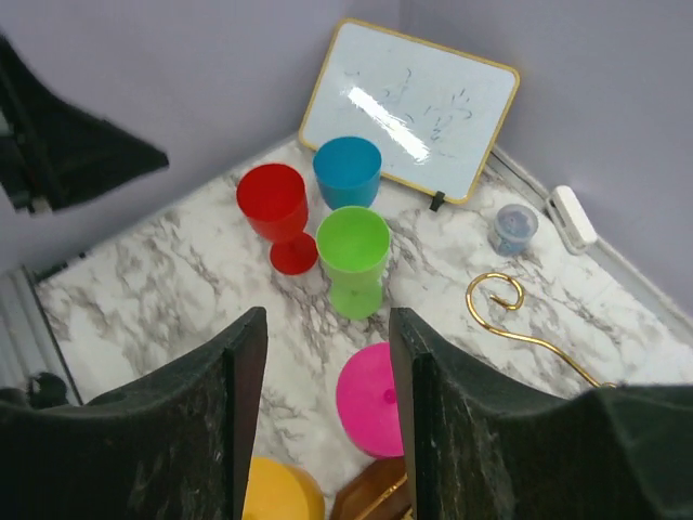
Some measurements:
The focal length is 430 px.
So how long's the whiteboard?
0.298 metres

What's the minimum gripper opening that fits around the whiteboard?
0.205 metres

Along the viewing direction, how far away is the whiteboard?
0.653 metres

